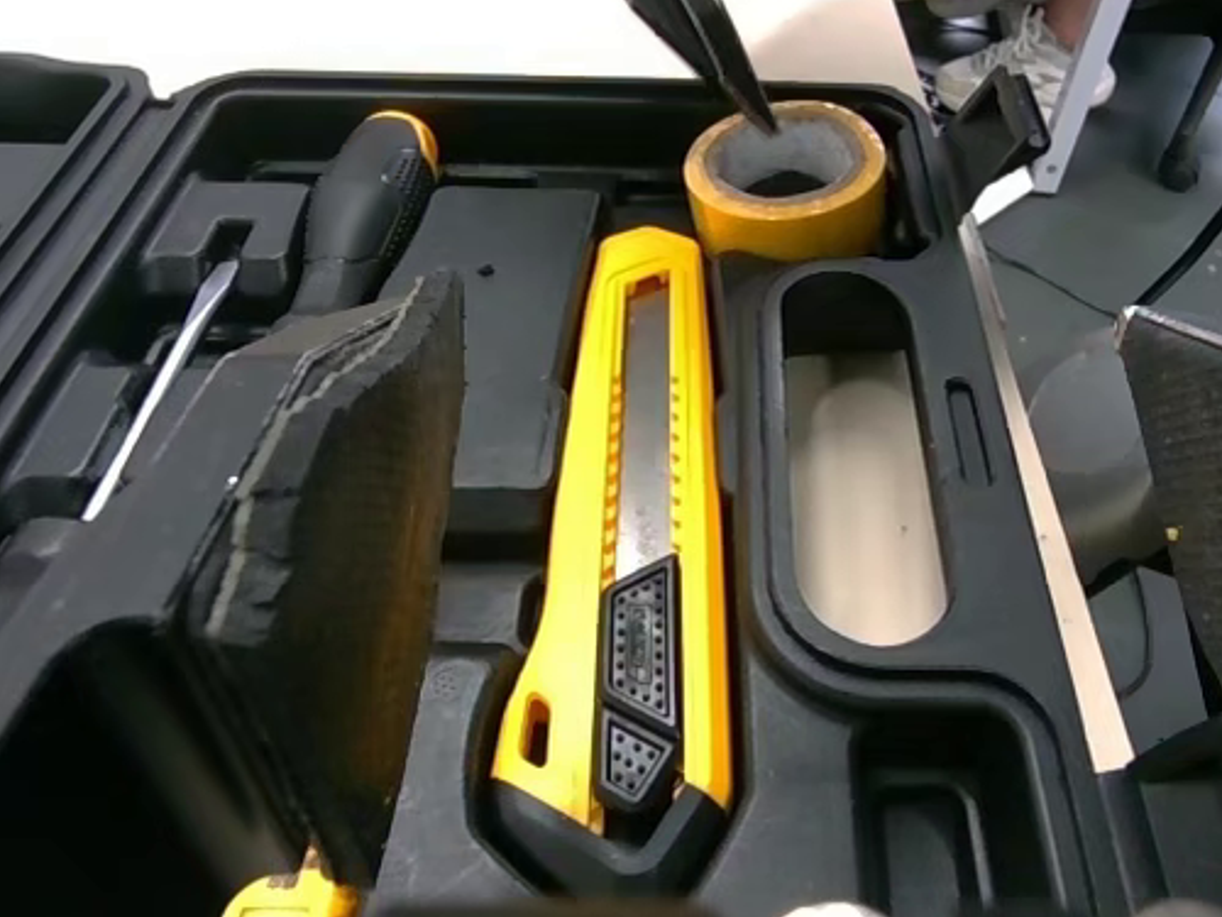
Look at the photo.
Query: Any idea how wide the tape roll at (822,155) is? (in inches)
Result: 1.8 in
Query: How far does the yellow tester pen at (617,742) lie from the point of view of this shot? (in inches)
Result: 5.7 in
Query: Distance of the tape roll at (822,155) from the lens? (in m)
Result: 0.235 m
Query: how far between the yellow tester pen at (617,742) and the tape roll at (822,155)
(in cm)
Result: 14.7 cm
